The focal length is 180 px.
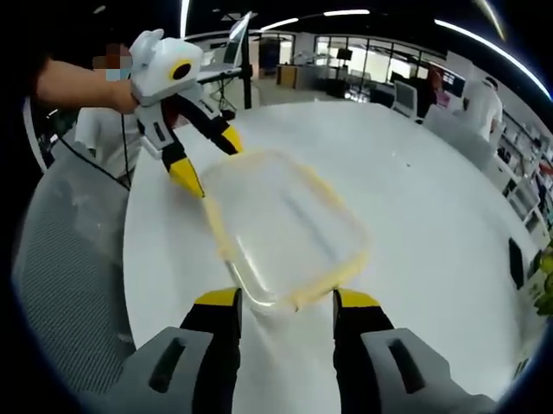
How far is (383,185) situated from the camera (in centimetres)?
30.2

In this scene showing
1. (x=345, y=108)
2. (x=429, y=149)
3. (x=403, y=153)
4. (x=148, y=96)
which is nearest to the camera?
(x=148, y=96)

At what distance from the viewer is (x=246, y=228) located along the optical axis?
0.732 ft

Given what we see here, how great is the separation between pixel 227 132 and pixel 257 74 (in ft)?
19.439

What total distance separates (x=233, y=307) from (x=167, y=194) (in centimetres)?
26.9

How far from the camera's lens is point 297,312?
0.163 m

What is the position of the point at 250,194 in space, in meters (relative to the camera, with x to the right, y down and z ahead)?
(-0.049, -0.023, 0.265)

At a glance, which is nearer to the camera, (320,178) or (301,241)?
(301,241)

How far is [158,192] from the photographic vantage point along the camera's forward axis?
10.74 inches

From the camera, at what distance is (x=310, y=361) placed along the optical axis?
0.126 meters

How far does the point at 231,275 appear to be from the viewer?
0.609ft

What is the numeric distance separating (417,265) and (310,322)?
164mm

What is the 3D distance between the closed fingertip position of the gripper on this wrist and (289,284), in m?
0.046

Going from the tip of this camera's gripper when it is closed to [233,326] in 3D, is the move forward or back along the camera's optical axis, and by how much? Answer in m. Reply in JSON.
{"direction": "back", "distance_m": 0.058}

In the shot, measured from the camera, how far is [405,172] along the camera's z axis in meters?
0.341

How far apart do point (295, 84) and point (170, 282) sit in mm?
4991

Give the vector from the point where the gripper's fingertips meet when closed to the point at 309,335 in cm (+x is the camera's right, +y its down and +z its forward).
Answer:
(1.4, 6.5, 1.7)

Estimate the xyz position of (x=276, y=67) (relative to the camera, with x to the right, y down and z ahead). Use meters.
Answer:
(-0.186, -4.017, 4.014)

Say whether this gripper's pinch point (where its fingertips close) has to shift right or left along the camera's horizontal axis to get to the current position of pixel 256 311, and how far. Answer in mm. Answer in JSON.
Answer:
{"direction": "left", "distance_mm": 39}

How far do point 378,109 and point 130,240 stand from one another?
3.526 ft

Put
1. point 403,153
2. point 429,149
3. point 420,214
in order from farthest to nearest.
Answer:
point 429,149 → point 403,153 → point 420,214

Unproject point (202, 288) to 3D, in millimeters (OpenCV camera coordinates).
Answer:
(-88, 85, 172)

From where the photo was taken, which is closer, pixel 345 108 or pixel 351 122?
pixel 351 122

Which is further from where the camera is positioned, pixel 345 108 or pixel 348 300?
pixel 345 108

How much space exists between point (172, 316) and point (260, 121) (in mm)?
508

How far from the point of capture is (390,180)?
31.3cm

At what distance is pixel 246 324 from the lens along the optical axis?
0.151 metres
